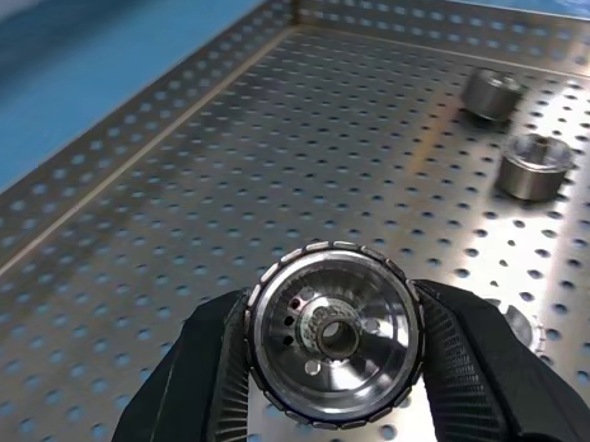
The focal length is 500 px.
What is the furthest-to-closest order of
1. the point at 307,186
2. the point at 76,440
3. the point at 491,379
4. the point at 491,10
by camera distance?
the point at 491,10
the point at 307,186
the point at 76,440
the point at 491,379

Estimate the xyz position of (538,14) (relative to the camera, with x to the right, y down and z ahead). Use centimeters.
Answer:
(17.9, -15.2, 37.6)

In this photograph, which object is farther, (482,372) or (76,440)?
(76,440)

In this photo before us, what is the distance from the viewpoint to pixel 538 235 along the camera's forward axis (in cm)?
27.5

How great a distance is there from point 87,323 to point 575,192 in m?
0.28

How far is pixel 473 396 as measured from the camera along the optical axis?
0.07m

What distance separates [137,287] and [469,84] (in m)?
0.26

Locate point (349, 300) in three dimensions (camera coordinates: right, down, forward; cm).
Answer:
(1.0, 1.5, 9.6)

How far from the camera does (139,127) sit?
33.9cm

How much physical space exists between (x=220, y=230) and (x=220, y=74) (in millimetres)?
159

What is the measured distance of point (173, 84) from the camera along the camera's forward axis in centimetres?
35.7

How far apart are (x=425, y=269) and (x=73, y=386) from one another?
0.18 meters

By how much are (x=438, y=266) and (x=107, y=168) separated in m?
0.21

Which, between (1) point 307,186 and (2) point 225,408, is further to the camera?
(1) point 307,186

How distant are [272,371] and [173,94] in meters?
0.30

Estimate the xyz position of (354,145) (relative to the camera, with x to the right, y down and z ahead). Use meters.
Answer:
(0.039, -0.050, 0.338)

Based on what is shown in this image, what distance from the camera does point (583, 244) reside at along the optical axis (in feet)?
0.89

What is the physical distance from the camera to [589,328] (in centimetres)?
23.3

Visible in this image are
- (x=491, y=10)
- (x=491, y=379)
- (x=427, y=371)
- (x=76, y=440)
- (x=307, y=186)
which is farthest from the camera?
(x=491, y=10)

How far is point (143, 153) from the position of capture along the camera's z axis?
1.121 feet

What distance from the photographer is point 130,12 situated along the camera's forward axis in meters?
0.52

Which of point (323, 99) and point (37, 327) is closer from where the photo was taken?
point (37, 327)

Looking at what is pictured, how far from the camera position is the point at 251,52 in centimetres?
41.8
